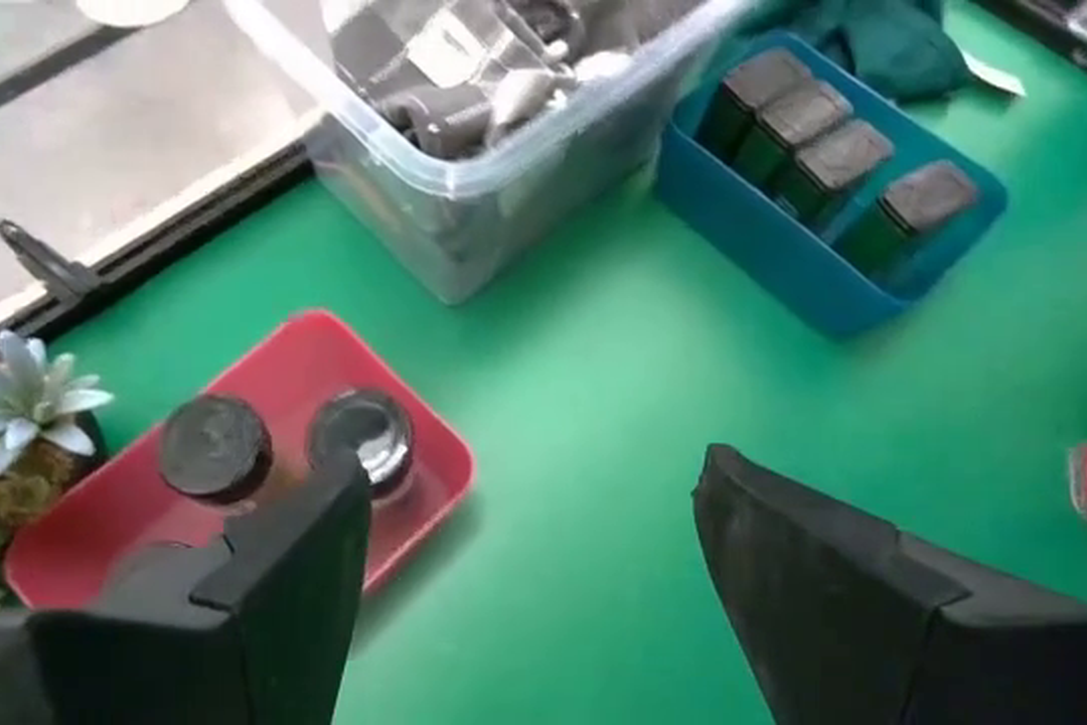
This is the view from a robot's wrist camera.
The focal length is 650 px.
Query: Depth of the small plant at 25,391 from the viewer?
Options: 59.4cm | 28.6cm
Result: 28.6cm
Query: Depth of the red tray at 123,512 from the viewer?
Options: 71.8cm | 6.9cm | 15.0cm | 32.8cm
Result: 32.8cm
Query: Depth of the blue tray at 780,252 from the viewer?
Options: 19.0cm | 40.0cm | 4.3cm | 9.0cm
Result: 40.0cm
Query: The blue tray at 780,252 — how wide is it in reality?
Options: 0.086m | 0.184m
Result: 0.184m
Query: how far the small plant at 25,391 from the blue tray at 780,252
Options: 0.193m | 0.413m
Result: 0.413m
